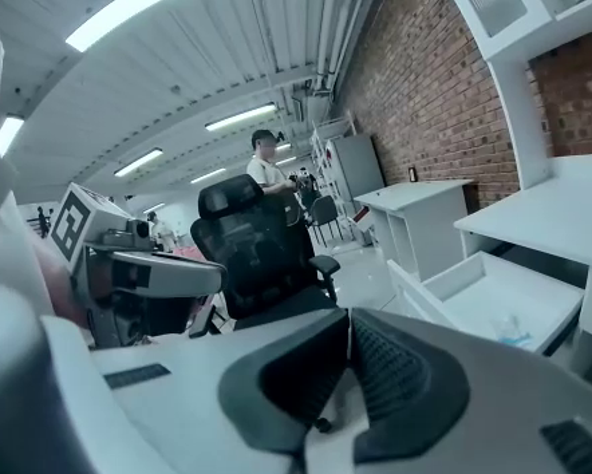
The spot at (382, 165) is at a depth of 230.7 cm.
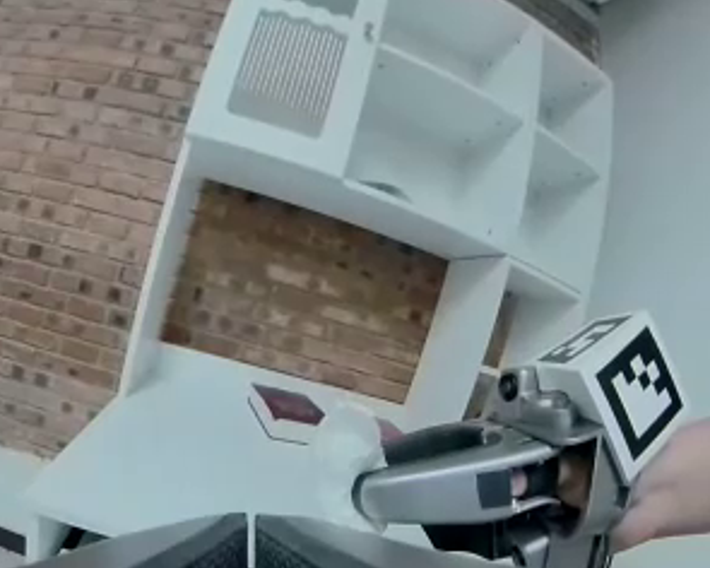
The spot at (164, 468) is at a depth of 39.6 cm.
